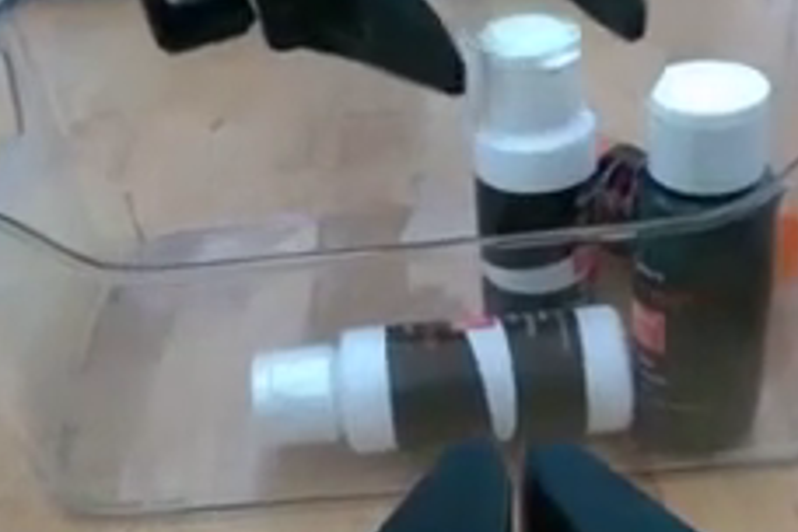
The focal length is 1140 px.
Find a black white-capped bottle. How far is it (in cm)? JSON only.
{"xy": [530, 92], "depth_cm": 26.5}
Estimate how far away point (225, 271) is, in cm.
23.6
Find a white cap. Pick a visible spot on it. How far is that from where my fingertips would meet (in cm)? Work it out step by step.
Where the fingertips would meet: pixel (499, 473), depth ≈ 11.0 cm
White cap: pixel (708, 99), depth ≈ 25.0 cm
Forward = object depth - fingertip depth = 25.0 - 11.0 = 14.0 cm
Right of the fingertips ≈ 5.9 cm
Down from the fingertips ≈ -5.8 cm
Total distance = √(forward² + right² + down²) = √(14.0² + 5.9² + (-5.8)²) = 16.3 cm
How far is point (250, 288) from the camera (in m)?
0.24
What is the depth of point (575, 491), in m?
0.09
